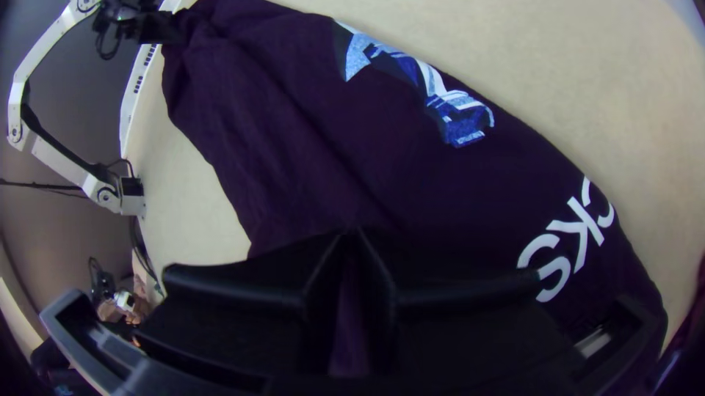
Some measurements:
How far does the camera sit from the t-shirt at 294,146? 14.8 cm
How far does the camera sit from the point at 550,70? 10.7 cm
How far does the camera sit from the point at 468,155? 9.8 cm
